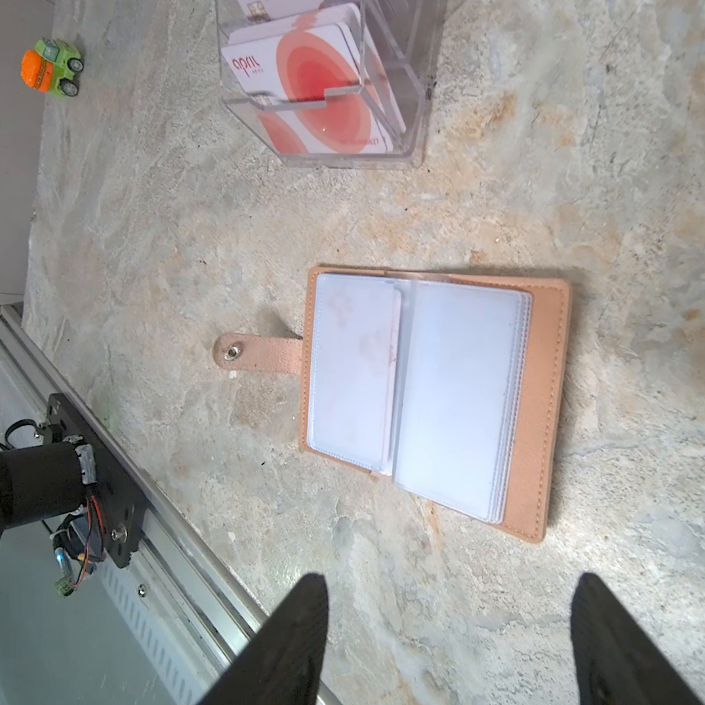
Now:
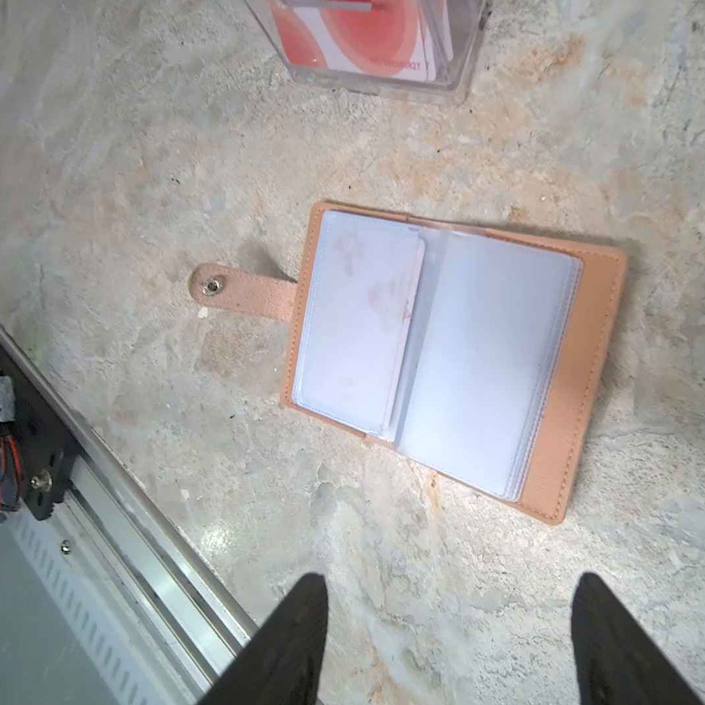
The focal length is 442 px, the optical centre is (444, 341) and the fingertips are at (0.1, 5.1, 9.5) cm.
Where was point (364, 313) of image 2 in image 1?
[357, 361]
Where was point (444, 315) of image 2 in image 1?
[421, 356]
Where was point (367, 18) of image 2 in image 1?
[328, 111]
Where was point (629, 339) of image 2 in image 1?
[587, 360]
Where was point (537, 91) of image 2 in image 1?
[481, 145]
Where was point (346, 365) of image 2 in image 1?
[348, 409]
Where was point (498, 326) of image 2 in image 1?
[465, 362]
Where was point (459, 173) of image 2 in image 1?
[425, 226]
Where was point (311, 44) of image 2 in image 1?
[292, 136]
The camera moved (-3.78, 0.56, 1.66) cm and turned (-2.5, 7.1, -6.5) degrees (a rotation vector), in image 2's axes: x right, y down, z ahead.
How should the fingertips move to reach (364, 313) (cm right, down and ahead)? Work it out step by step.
Same point in image 1: (357, 361)
Lens distortion: small
With the camera's turn undone = (357, 361) rotated by (2.5, -7.1, 6.5) degrees = (298, 329)
Disparity in x = 298 - 364 = -66 px
Pixels from centre = 298 - 444 = -146 px
Depth = (focal length * move right - pixels from centre * move ahead) / disparity = (442 * (-3.78) - (-146) * 1.66) / (-66) = (-1670.76 - (-242.36)) / (-66) = -1428.4 / (-66) = 21.6 cm
Right of the camera = (x - centre x) * depth / focal length = (364 - 444) * 21.6 / 442 = -3.9 cm
Down from the camera = (y - centre y) * depth / focal length = (313 - 341) * 21.6 / 442 = -1.4 cm
From the fingertips = (right, down, depth) - fingertips = (-3.9, -1.4, 21.6) - (0.1, 5.1, 9.5) = (-4.0, -6.5, 12.1) cm
Would closing now pinch that exact spot? no
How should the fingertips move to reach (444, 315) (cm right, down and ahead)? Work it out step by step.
Same point in image 1: (421, 356)
Lens distortion: small
With the camera's turn undone = (421, 356) rotated by (2.5, -7.1, 6.5) degrees = (365, 331)
Disparity in x = 365 - 444 = -79 px
Pixels from centre = 365 - 444 = -79 px
Depth = (focal length * move right - pixels from centre * move ahead) / disparity = (442 * (-3.78) - (-79) * 1.66) / (-79) = (-1670.76 - (-131.14)) / (-79) = -1539.62 / (-79) = 19.5 cm
Right of the camera = (x - centre x) * depth / focal length = (444 - 444) * 19.5 / 442 = 0.0 cm
Down from the camera = (y - centre y) * depth / focal length = (315 - 341) * 19.5 / 442 = -1.1 cm
From the fingertips = (right, down, depth) - fingertips = (0.0, -1.1, 19.5) - (0.1, 5.1, 9.5) = (-0.1, -6.2, 10.0) cm
Would closing now pinch that exact spot? no
